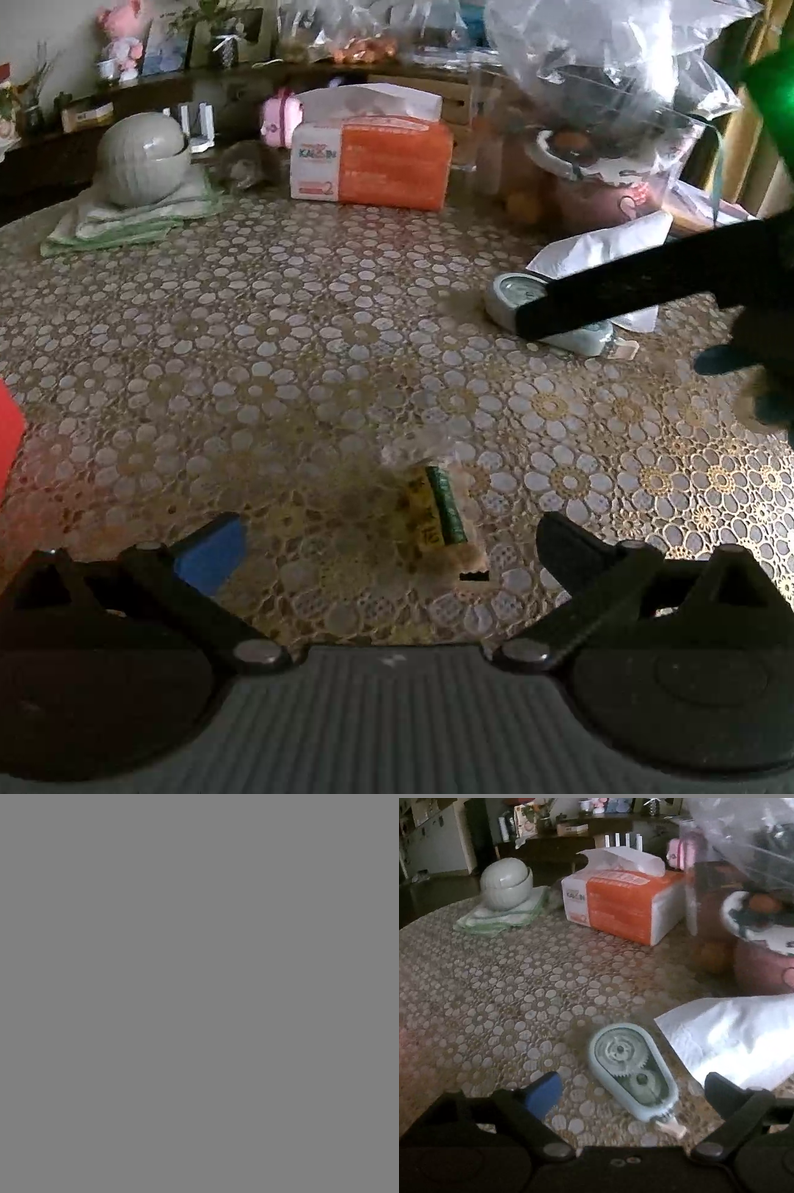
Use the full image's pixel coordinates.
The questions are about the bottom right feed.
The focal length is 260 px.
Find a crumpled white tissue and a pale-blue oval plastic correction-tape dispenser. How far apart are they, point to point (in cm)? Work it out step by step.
Crumpled white tissue: at (741, 1034), depth ≈ 17.7 cm
Pale-blue oval plastic correction-tape dispenser: at (631, 1073), depth ≈ 17.2 cm
Difference across the image ≈ 8.3 cm
Depth difference = 17.7 − 17.2 = 0.5 cm
Distance = √(difference across the image² + depth difference²) = √(8.3² + 0.5²) = 8.3 cm
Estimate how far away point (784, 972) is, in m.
0.182
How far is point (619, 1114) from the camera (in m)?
0.166
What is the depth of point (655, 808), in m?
1.183
